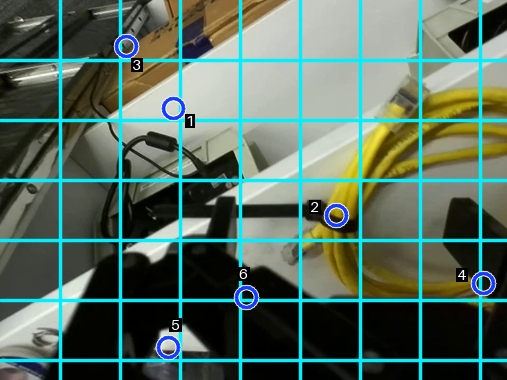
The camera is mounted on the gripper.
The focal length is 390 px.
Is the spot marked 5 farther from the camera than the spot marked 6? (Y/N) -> Y
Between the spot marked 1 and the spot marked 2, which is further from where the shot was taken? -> the spot marked 1
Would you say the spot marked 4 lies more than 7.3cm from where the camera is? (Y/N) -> Y
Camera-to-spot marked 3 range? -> 85.2cm
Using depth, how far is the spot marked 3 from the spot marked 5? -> 76.0cm
